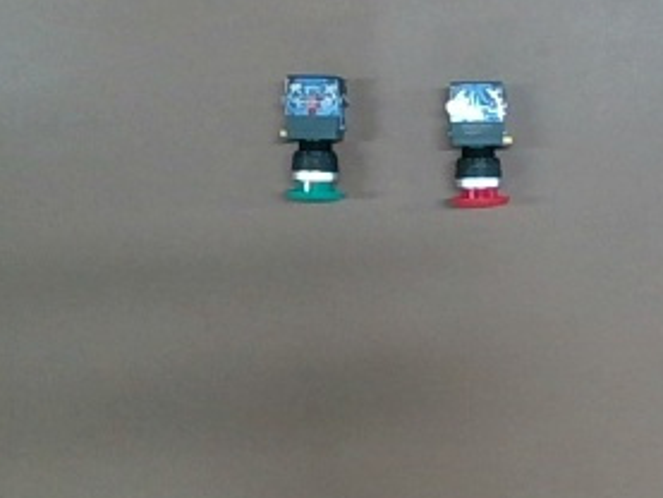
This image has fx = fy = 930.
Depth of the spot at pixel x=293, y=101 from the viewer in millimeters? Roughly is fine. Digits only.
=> 589
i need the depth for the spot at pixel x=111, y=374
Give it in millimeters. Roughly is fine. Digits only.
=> 671
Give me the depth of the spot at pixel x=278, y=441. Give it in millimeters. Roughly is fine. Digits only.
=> 656
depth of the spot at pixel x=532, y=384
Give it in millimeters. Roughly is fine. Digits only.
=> 614
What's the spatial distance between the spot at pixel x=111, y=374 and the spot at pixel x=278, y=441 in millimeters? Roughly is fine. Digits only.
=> 123
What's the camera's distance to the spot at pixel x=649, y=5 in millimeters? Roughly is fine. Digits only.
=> 560
